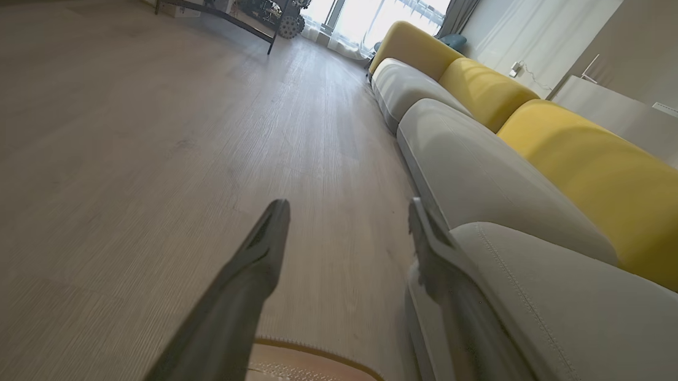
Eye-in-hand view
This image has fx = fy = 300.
Which of these two is further from the camera: the spot at (463, 86), the spot at (544, 186)?
Answer: the spot at (463, 86)
Which of the two, the spot at (484, 110) or the spot at (618, 330), is further from the camera?
Answer: the spot at (484, 110)
So which is further, the spot at (669, 350) or the spot at (395, 221)?
Answer: the spot at (395, 221)
Distance, the spot at (198, 3) to the spot at (395, 221)? [centimeters]
Answer: about 196.4 cm
Distance from the spot at (669, 350) to the spot at (463, 86)? [centimeters]
Answer: about 224.6 cm
Checking: how far is the spot at (198, 3) from my camera right now? [centimeters]
Answer: about 195.4 cm
